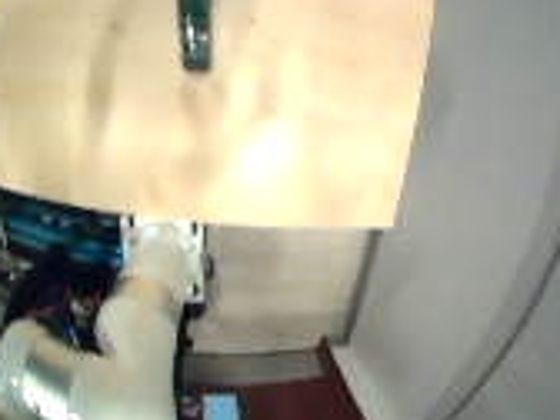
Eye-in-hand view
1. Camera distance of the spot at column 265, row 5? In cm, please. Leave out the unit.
25.6
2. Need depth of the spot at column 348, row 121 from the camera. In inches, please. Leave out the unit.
13.3
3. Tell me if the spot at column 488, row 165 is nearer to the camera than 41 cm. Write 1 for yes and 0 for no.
0
